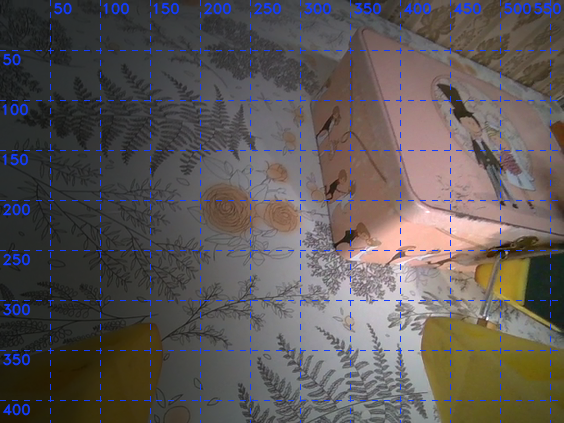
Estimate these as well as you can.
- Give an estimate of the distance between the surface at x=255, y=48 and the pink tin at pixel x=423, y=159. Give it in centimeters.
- about 21.8 cm
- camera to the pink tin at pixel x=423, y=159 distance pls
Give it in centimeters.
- about 22.6 cm
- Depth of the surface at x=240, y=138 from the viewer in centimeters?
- about 28.0 cm
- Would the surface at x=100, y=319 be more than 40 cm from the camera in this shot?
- no
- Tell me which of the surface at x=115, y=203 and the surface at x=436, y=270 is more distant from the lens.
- the surface at x=436, y=270
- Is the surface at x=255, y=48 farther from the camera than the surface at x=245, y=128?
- yes
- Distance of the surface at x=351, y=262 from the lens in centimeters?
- about 26.9 cm
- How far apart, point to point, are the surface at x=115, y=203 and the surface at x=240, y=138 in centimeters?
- about 11.2 cm
